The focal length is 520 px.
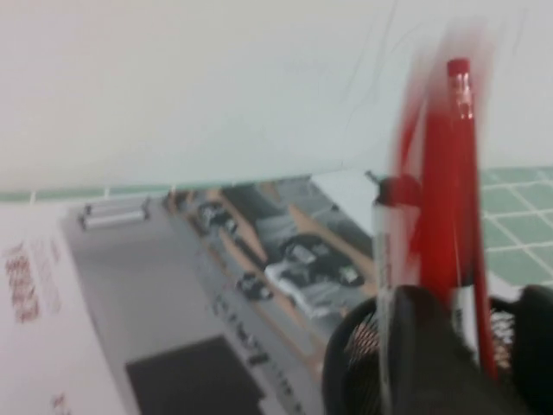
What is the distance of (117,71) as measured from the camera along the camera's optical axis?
0.371 m

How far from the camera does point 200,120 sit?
410mm

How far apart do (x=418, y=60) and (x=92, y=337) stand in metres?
0.333

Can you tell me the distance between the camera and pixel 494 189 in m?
0.485

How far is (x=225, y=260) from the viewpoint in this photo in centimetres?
32.5

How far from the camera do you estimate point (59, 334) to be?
25.4 cm

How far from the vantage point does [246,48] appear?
15.40 inches

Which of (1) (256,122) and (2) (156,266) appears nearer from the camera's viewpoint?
(2) (156,266)

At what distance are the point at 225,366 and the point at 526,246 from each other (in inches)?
10.66

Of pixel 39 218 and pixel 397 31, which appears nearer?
pixel 39 218

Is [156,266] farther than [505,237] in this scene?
No

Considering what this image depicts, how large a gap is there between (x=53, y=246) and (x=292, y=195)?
7.13 inches

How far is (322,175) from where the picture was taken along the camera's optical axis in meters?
0.458

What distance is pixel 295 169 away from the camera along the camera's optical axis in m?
0.455

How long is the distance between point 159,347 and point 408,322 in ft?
0.609

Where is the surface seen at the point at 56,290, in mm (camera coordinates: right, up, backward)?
(-115, -41, -282)

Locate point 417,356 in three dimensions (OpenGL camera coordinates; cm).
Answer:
(2.2, -2.1, -8.0)

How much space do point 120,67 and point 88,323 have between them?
19.1 centimetres

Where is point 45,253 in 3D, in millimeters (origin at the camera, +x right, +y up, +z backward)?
(-132, -23, -309)

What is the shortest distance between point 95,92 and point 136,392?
0.749 feet

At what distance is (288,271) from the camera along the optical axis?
0.326 metres
